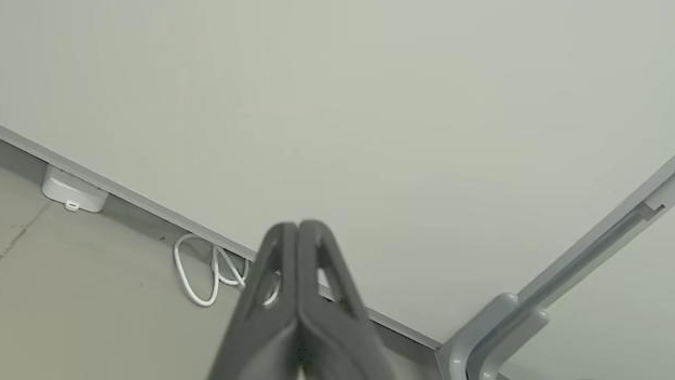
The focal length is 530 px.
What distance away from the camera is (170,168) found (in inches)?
30.19

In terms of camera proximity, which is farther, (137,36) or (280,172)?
(280,172)

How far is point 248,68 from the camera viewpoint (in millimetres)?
696

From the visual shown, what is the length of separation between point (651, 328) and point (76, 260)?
39.18 inches

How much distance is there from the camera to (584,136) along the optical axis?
2.541ft

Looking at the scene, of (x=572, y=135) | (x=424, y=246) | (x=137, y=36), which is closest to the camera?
(x=137, y=36)

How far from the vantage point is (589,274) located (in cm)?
91.7

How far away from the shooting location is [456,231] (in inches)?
33.56

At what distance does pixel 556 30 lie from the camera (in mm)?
694

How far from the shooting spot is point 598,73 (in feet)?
2.384

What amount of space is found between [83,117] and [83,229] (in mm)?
174

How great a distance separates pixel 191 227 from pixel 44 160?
0.770 ft

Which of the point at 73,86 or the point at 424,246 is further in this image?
the point at 424,246

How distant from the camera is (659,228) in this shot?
2.848 ft

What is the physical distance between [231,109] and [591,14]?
0.485 metres

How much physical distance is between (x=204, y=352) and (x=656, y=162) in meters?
0.724

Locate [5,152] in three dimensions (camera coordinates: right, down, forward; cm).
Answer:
(-51.8, -5.9, 79.2)

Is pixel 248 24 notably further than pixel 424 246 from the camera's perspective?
No

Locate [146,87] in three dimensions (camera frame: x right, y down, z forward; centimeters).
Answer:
(-25.9, -13.9, 70.2)

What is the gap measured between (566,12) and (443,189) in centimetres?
29.0

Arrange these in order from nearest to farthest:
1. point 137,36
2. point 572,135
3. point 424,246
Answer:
point 137,36 < point 572,135 < point 424,246

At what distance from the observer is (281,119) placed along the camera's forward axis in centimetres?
73.6

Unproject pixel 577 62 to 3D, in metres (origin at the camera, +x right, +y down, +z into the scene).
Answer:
(0.320, -0.171, 0.717)
